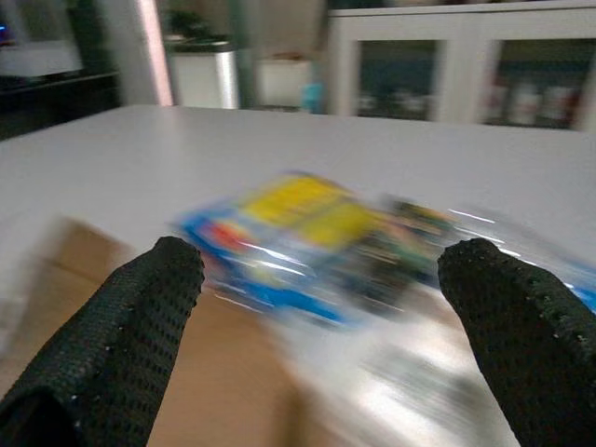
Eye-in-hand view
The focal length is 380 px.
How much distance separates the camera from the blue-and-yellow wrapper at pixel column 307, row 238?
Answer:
Approximately 25.9 centimeters
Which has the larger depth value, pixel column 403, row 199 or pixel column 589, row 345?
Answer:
Pixel column 403, row 199
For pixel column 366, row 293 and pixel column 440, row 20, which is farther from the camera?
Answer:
Pixel column 440, row 20
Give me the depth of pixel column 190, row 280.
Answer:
Approximately 9.4 centimeters
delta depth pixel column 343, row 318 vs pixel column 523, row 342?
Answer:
Approximately 15.4 centimeters
